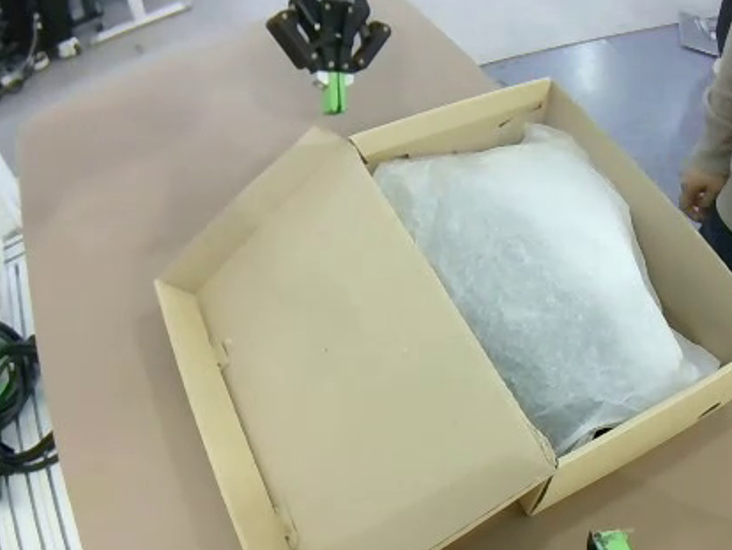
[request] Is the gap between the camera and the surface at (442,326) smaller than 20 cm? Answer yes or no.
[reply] No.
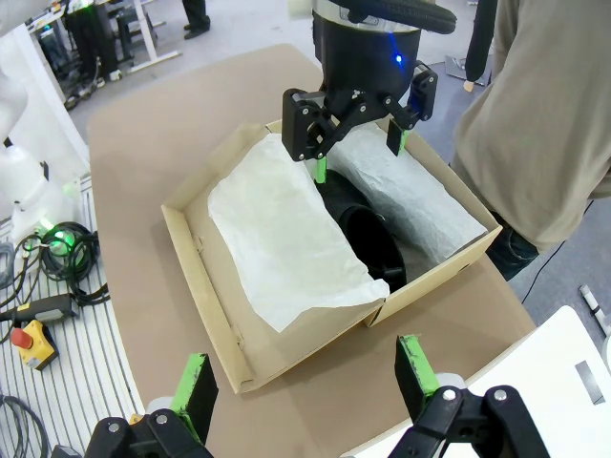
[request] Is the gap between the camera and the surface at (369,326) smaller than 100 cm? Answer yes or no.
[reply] Yes.
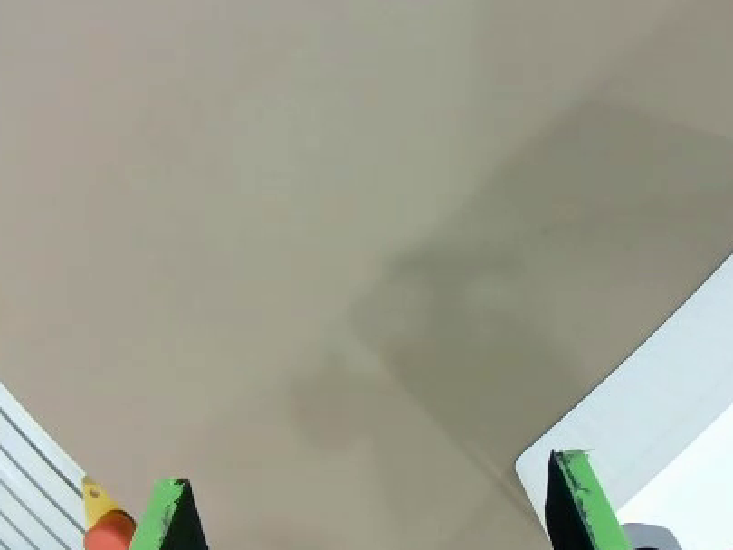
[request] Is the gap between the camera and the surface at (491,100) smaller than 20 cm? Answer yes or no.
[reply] No.
